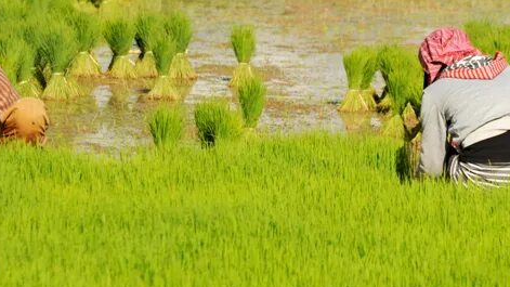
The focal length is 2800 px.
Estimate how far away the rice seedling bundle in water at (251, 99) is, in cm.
1446.9
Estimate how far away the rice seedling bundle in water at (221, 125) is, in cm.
1308.6
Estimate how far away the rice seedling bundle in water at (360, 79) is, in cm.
1640.6
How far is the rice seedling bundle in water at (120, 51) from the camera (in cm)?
1850.0
